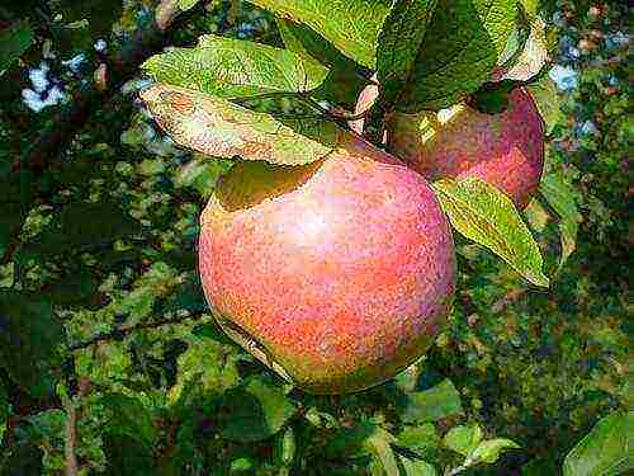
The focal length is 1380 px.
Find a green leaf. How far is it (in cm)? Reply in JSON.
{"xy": [230, 127], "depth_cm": 39.1}
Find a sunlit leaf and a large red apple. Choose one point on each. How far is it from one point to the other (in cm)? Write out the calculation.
Sunlit leaf: pixel (236, 69), depth ~ 41.4 cm
Large red apple: pixel (329, 267), depth ~ 39.7 cm
Difference across the image ~ 6.5 cm
Depth difference = 41.4 - 39.7 = 1.7 cm
Straight-line distance = sqrt(difference across the image**2 + depth difference**2) = sqrt(6.5**2 + 1.7**2) = 6.7 cm
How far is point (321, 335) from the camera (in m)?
0.404
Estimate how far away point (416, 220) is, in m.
0.408
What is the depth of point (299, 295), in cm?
39.9
